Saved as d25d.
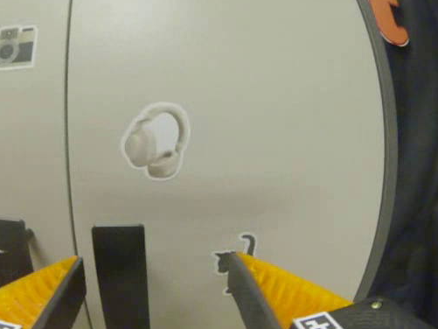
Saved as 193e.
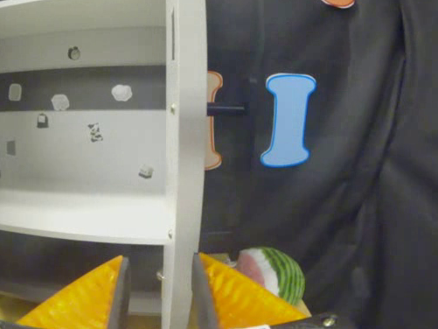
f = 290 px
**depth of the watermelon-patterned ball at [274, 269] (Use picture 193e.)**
555 mm

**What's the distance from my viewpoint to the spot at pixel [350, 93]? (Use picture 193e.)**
661 mm

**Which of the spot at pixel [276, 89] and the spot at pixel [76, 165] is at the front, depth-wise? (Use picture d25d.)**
the spot at pixel [76, 165]

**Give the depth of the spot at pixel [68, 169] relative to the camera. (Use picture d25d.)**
148 mm

